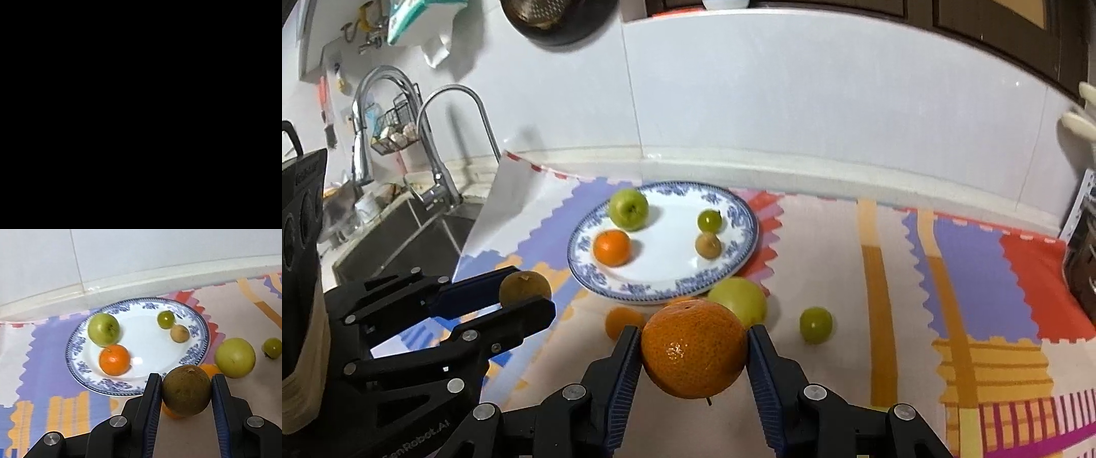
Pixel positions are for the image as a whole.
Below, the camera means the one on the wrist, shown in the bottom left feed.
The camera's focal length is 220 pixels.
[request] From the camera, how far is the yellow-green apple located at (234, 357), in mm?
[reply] 241 millimeters
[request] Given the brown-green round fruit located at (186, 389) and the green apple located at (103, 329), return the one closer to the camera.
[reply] the brown-green round fruit
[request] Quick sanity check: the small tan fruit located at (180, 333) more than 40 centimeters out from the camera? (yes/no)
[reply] no
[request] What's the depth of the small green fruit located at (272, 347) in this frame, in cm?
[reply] 26.3 centimeters
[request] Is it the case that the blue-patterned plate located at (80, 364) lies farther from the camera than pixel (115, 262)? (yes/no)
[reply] no
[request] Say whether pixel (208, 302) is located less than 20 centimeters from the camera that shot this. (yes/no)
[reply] no
